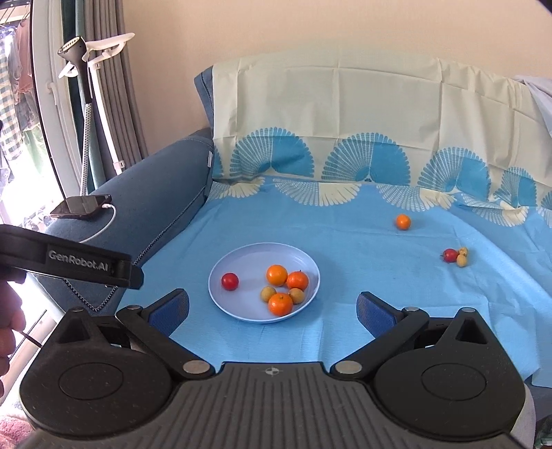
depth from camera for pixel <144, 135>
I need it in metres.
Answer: Estimated at 1.045 metres.
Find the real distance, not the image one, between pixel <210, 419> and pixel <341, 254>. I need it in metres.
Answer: They're about 0.494 metres apart.
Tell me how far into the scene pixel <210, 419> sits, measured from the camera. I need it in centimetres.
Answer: Around 4.0 centimetres.
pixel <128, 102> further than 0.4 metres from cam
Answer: yes
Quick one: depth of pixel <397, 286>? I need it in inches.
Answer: Maybe 16.7 inches.
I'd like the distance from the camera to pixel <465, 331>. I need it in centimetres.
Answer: That's 7.1 centimetres.
